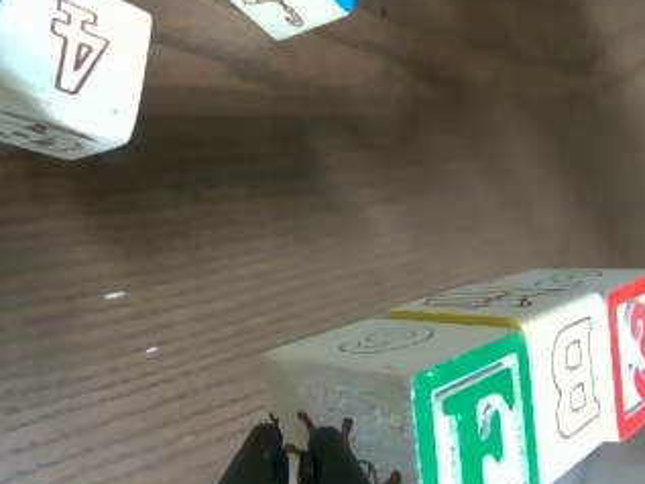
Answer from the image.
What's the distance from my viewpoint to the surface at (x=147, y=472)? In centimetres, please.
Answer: 16.7 cm.
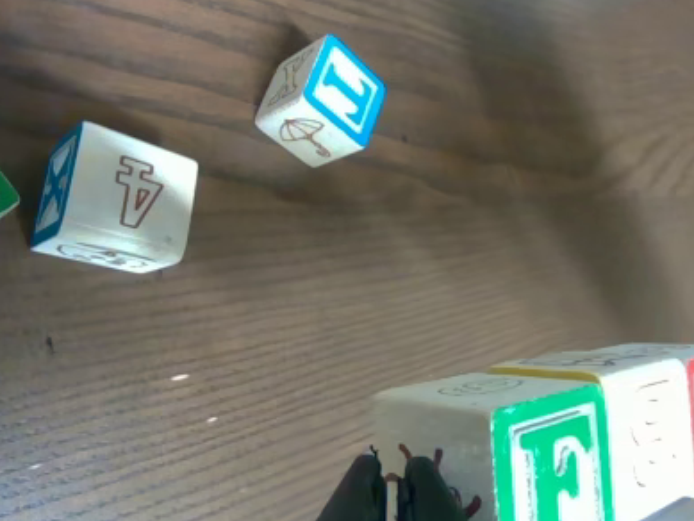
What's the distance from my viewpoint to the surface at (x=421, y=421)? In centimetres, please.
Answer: 9.5 cm.
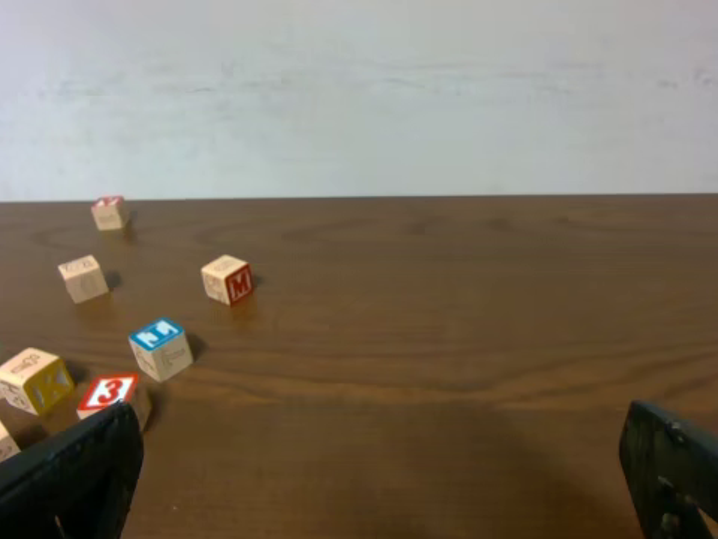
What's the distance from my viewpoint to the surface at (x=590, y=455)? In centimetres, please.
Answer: 27.6 cm.
